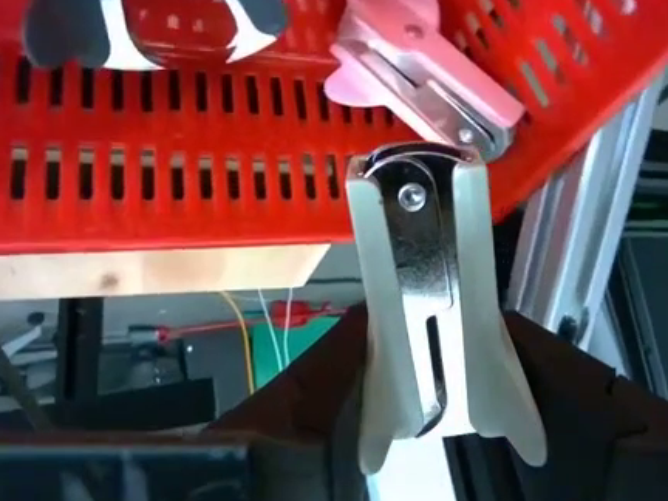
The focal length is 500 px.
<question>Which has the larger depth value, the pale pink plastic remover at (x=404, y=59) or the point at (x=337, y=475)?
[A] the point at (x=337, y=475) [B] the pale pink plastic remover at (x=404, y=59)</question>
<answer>B</answer>
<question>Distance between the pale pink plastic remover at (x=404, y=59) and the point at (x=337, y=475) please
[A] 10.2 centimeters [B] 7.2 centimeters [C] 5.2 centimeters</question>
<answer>A</answer>
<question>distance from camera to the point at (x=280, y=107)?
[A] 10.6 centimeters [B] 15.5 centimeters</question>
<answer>B</answer>
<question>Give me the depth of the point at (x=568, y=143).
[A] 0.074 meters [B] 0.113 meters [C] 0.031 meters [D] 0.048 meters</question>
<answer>B</answer>
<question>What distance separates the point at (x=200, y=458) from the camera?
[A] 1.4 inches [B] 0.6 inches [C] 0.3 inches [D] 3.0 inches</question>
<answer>A</answer>
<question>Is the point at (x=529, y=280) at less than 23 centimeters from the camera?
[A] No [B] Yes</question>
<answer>B</answer>
